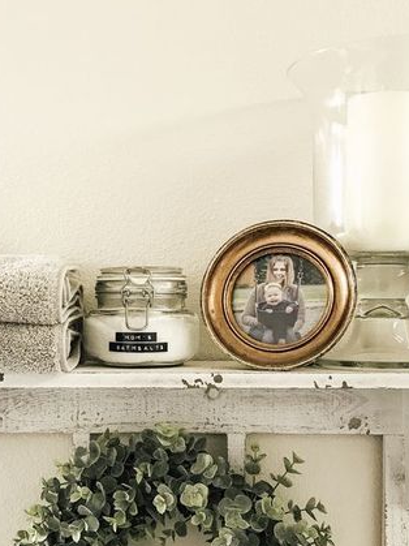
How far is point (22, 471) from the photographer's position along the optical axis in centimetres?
106

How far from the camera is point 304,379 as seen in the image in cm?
91

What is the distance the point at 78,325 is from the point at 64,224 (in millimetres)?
164

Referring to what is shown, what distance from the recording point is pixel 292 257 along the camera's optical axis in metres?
0.94

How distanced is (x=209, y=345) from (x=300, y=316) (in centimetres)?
18

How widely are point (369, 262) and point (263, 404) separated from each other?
222mm

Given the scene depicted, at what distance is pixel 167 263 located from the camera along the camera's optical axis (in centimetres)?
109

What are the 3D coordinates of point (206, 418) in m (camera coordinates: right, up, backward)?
(0.00, -0.18, -1.06)

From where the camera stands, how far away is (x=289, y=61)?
1.12m

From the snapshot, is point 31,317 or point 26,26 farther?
point 26,26

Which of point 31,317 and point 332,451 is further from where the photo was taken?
point 332,451

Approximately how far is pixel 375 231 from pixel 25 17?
0.53 metres

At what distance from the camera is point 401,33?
3.68 feet

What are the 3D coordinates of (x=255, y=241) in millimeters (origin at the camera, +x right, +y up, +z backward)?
(56, 33, -951)

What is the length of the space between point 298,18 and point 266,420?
0.50 m

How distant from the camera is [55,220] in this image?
43.0 inches

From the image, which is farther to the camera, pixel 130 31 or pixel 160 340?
pixel 130 31

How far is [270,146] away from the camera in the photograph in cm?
111

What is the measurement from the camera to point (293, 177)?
1.11m

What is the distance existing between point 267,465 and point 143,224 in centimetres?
34

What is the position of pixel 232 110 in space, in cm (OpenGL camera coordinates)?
(3, 20, -111)
